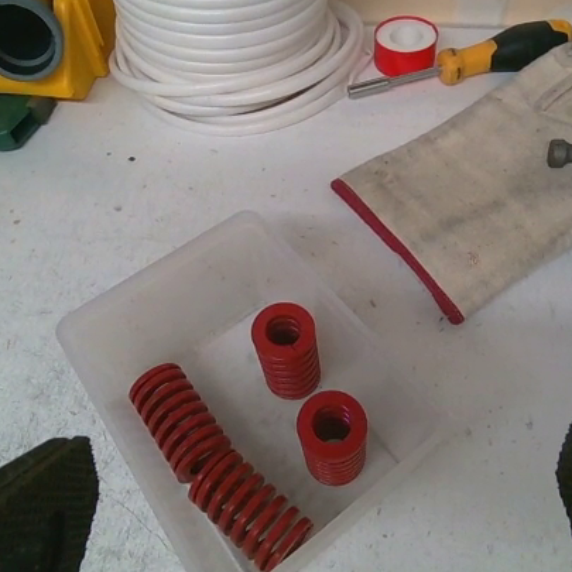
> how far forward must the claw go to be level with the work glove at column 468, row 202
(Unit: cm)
25.5 centimeters
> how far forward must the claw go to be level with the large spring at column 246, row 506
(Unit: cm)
9.1 centimeters
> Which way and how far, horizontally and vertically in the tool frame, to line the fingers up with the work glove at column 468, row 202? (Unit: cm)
9.2 centimeters right, then 4.6 centimeters down
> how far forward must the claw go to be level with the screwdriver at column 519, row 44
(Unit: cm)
38.0 centimeters
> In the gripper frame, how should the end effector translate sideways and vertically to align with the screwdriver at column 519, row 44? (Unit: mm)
149 millimeters right, then 37 millimeters up
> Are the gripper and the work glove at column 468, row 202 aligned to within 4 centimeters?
No
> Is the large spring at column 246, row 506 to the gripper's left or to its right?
Left
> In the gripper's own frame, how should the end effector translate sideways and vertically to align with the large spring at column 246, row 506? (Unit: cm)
3.1 centimeters left, then 12.4 centimeters down
